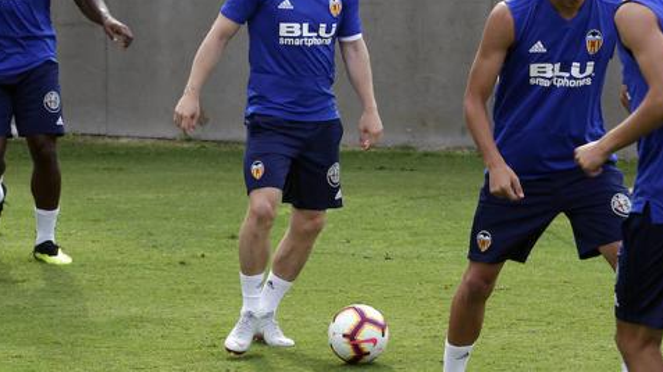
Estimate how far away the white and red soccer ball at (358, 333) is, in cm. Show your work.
Edge pixels: (327, 333), (389, 333)
Physical size ≈ 27.5 cm
Size in the image = 389 - 327 = 62 px
Focal length ≈ 3470 px
Distance = focal length × physical size / size in the image = 3470 × 27.5 / 62 = 1539.1 cm
